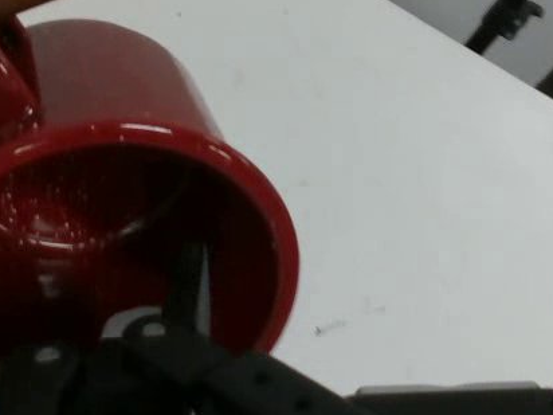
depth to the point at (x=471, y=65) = 61.4 centimeters
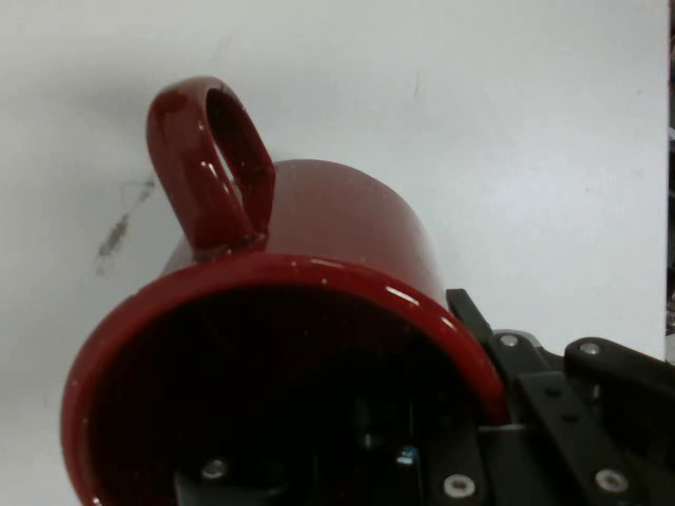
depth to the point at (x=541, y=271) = 26.1 centimeters
